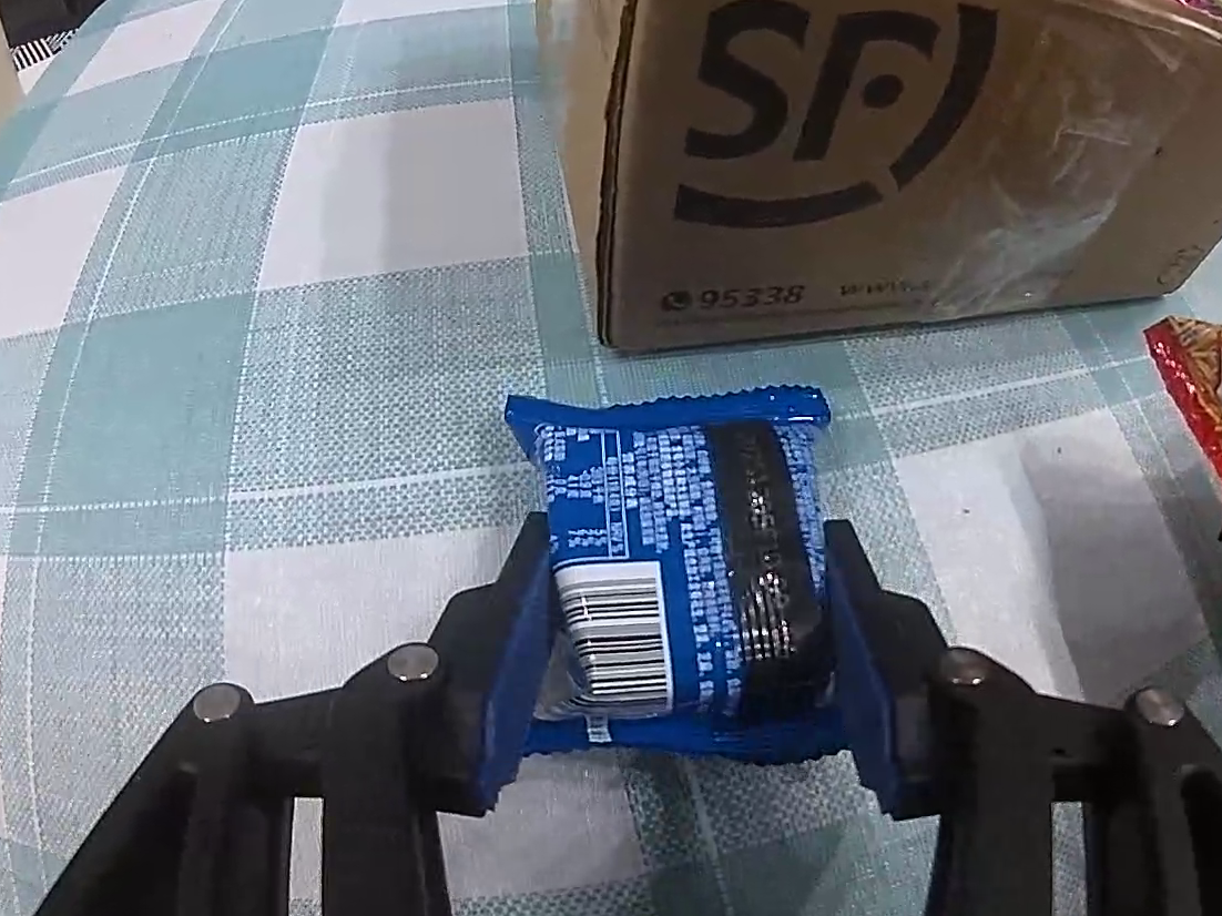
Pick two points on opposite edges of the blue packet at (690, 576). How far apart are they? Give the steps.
Physical span ~ 4.3 cm
Opposite edges: (556, 582), (824, 571)
Span in pixels = sqrt((824 - 556)**2 + (582 - 571)**2) = 268 px
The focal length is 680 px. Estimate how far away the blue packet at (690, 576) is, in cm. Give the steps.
Depth = focal length * physical span / span in pixels = 680 * 4.3 / 268 = 10.9 cm
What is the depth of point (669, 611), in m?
0.101
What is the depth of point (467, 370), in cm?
18.9
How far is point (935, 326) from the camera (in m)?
0.220
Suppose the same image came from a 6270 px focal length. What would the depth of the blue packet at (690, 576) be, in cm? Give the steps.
Depth = focal length * physical span / span in pixels = 6270 * 4.3 / 268 = 100.6 cm
